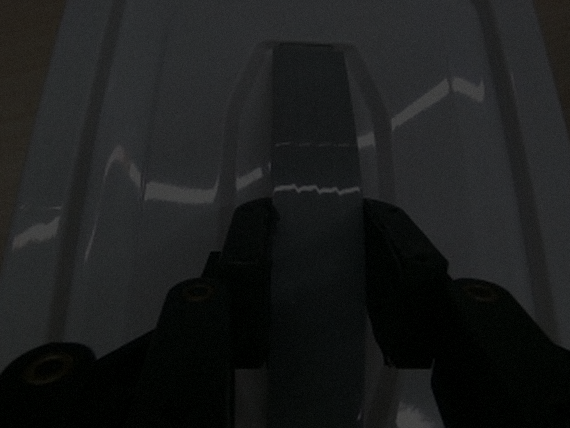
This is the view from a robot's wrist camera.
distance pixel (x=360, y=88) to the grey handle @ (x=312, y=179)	4.6 centimetres.
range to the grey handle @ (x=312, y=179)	9.8 centimetres.
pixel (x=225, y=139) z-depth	11.7 centimetres.
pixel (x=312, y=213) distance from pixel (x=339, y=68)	5.2 centimetres.
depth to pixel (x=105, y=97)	11.8 centimetres.
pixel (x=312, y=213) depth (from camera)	9.6 centimetres.
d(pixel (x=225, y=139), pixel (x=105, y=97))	3.9 centimetres.
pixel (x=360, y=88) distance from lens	12.6 centimetres.
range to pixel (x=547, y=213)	10.6 centimetres.
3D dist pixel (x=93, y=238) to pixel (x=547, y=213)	12.5 centimetres.
